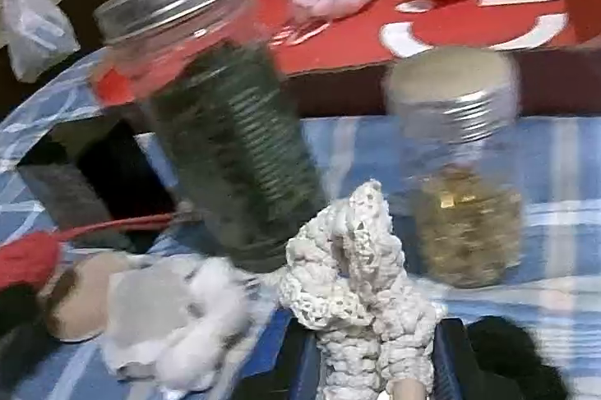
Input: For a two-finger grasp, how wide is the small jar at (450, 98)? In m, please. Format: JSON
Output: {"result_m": 0.036}
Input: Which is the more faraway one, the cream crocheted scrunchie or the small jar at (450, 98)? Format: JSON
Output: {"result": "small jar"}
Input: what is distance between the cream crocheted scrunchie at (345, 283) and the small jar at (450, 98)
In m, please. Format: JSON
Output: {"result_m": 0.060}
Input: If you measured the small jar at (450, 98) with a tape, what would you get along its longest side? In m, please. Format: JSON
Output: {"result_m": 0.085}
